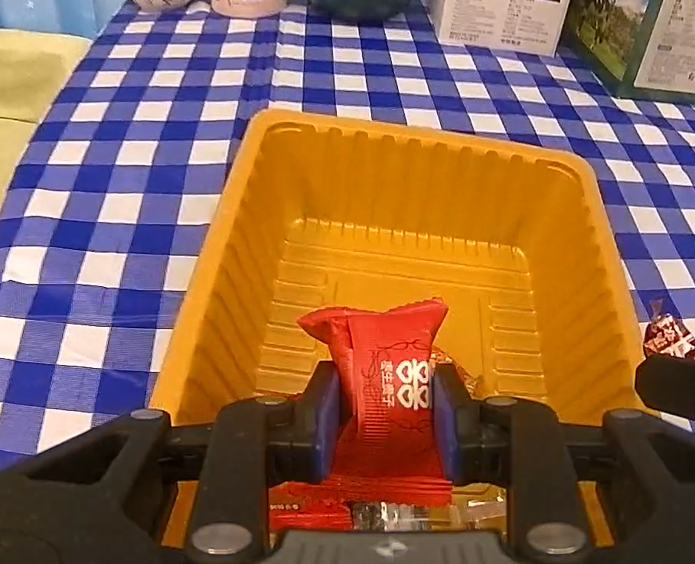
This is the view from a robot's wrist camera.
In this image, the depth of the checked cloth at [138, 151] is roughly 401 millimeters.
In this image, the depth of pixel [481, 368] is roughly 312 millimeters.
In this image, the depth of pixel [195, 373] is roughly 230 millimeters.
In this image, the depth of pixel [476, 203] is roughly 355 millimeters.
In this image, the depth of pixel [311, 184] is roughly 357 millimeters.
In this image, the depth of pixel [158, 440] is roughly 90 millimeters.
